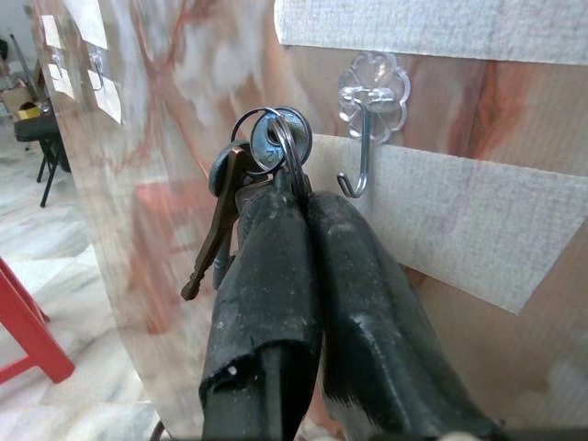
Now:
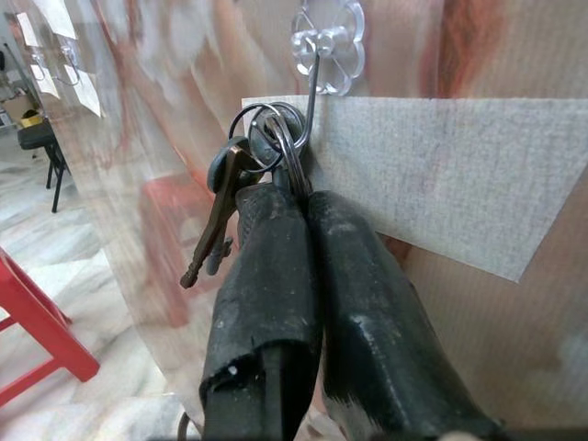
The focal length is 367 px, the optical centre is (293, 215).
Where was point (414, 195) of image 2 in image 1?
[434, 233]
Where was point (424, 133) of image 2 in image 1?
[450, 184]
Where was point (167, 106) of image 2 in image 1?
[199, 125]
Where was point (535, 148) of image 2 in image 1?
[540, 208]
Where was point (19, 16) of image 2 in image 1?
[44, 17]
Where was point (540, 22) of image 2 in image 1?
[551, 114]
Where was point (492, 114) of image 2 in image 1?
[508, 177]
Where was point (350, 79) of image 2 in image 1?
[389, 131]
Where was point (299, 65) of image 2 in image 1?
[341, 112]
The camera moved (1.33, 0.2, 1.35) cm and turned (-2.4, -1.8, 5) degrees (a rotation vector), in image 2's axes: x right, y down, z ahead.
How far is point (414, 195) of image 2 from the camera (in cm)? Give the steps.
Same point in image 1: (434, 233)
Lens distortion: small
With the camera's turn undone = (434, 233) rotated by (2.4, 1.8, -5) degrees = (448, 205)
Parallax in x = 448 - 414 = 34 px
Pixels from centre = 448 - 293 = 155 px
Depth = (focal length * move right - pixels from centre * move ahead) / parallax = (367 * 1.33 - 155 * 1.35) / 34 = (488.11 - 209.25) / 34 = 278.86 / 34 = 8.2 cm
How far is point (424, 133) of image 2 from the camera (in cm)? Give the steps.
Same point in image 1: (450, 184)
Lens distortion: small
With the camera's turn undone = (450, 184) rotated by (2.4, 1.8, -5) degrees = (461, 154)
Parallax in x = 461 - 424 = 37 px
Pixels from centre = 461 - 293 = 168 px
Depth = (focal length * move right - pixels from centre * move ahead) / parallax = (367 * 1.33 - 168 * 1.35) / 37 = (488.11 - 226.8) / 37 = 261.31 / 37 = 7.1 cm
